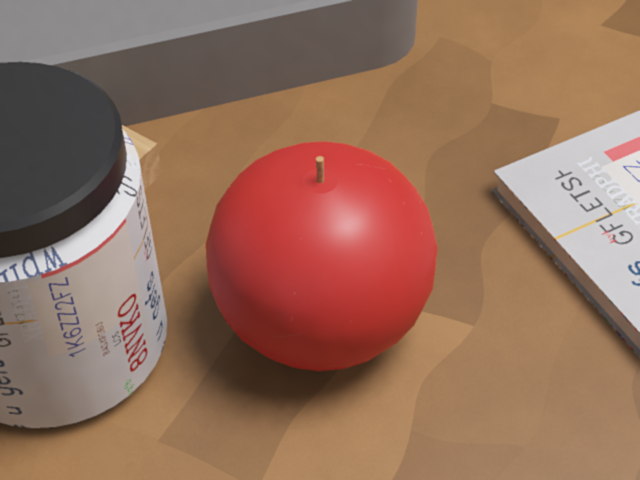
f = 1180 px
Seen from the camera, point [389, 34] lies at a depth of 53.4 cm.
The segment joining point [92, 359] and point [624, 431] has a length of 18.6 cm.
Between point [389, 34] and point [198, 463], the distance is 22.4 cm.
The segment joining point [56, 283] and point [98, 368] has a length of 4.9 cm.
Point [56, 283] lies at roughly 36.0 cm from the camera.
